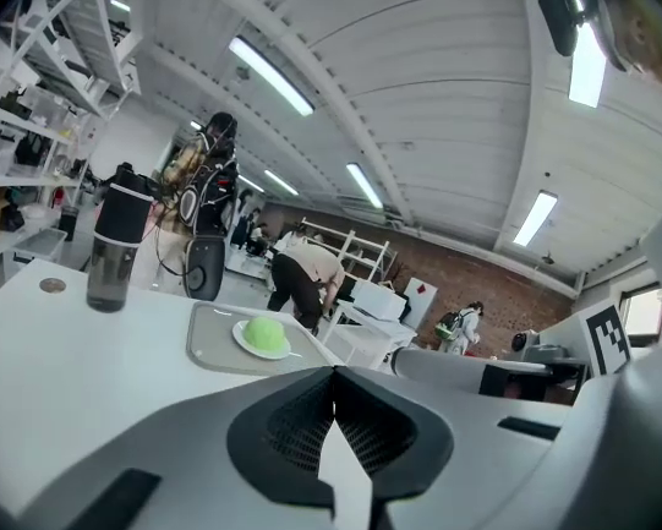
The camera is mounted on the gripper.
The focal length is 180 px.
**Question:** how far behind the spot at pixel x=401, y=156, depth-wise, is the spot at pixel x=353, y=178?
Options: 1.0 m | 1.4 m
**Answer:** 1.4 m

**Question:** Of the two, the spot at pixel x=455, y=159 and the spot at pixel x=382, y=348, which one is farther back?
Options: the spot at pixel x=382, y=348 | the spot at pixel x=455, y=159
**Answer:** the spot at pixel x=455, y=159

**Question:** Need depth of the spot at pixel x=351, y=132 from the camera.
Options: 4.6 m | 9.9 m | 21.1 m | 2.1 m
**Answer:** 2.1 m

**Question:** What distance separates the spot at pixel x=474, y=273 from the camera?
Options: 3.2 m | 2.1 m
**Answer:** 3.2 m

